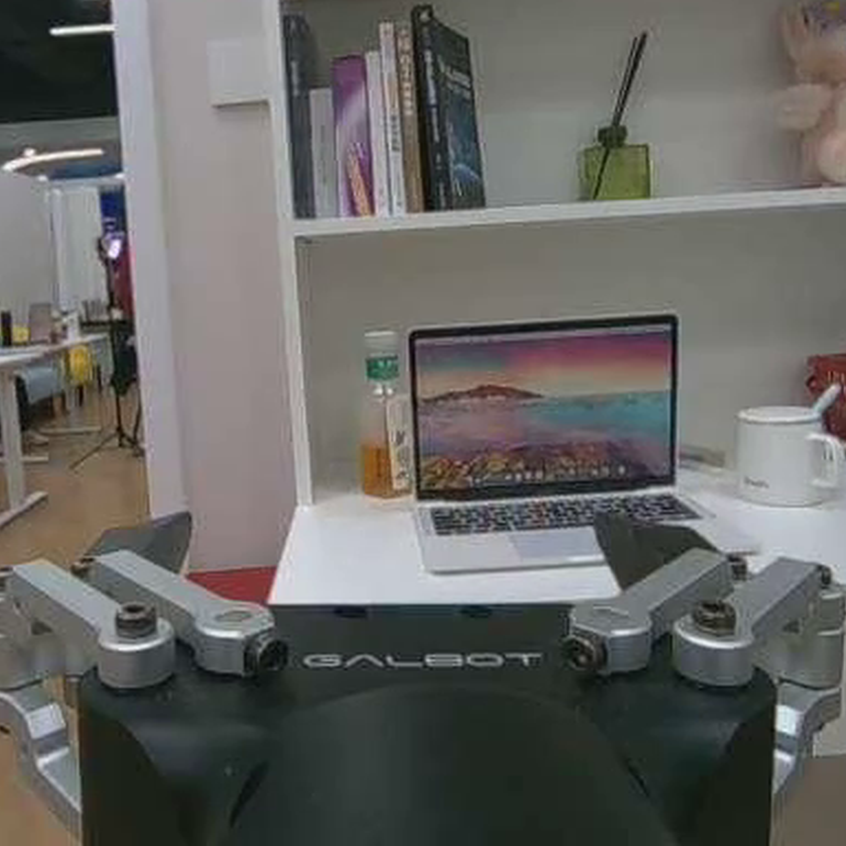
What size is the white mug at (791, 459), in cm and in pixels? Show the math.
Real size ≈ 10.5 cm
Edges: (791, 407), (791, 506)
Size in the image = 506 - 407 = 99 px
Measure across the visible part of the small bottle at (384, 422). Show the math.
Real size ≈ 20.2 cm
Edges: (384, 332), (384, 497)
Size in the image = 497 - 332 = 165 px
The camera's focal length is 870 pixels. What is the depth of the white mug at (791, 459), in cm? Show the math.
Distance = focal length · real size / size in the image = 870 · 10.5 / 99 = 92.3 cm
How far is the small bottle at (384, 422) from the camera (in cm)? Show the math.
Distance = focal length · real size / size in the image = 870 · 20.2 / 165 = 106.5 cm
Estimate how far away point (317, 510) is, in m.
1.029
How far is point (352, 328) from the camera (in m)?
1.264
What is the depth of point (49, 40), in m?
6.388
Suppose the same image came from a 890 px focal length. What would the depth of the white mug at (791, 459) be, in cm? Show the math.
Distance = focal length · real size / size in the image = 890 · 10.5 / 99 = 94.4 cm
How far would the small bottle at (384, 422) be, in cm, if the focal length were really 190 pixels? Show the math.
Distance = focal length · real size / size in the image = 190 · 20.2 / 165 = 23.3 cm
